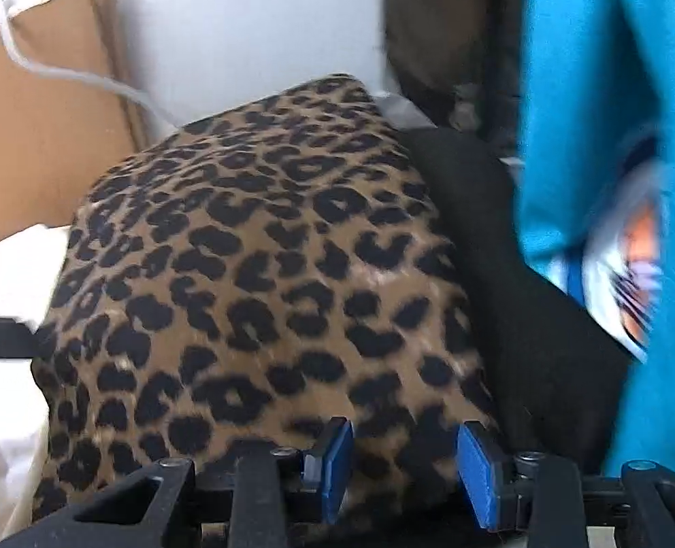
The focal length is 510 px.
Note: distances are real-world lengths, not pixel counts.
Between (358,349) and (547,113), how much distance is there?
12.4 centimetres

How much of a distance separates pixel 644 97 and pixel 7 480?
1.121 ft

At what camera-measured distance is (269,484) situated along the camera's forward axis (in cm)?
8.1

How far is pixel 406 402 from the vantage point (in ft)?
0.604

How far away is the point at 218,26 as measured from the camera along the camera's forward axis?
13.97 inches

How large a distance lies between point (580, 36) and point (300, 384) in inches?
6.63

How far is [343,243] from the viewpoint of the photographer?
0.234 metres

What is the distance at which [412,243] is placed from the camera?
0.748 ft

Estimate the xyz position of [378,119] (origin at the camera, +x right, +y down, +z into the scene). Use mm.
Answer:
(26, -105, 331)

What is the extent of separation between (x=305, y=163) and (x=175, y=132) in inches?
6.15

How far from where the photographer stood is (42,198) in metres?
0.441

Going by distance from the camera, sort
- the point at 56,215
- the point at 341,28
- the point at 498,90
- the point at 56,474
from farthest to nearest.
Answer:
the point at 498,90, the point at 56,215, the point at 341,28, the point at 56,474

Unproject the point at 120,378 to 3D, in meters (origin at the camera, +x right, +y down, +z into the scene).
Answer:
(-0.093, 0.042, 0.197)

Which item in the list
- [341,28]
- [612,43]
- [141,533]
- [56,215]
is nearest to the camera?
[141,533]

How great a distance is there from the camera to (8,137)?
0.405 metres

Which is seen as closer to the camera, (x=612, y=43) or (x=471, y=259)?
(x=612, y=43)

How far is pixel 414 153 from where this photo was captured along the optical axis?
32.9 centimetres

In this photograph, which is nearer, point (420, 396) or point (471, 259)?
point (420, 396)

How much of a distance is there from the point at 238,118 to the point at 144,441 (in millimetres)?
267

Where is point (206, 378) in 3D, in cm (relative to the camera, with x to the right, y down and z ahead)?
(-5.2, 4.0, 19.0)

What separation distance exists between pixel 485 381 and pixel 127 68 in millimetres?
371

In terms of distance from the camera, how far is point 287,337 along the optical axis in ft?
0.673

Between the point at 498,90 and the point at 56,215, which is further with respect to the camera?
the point at 498,90
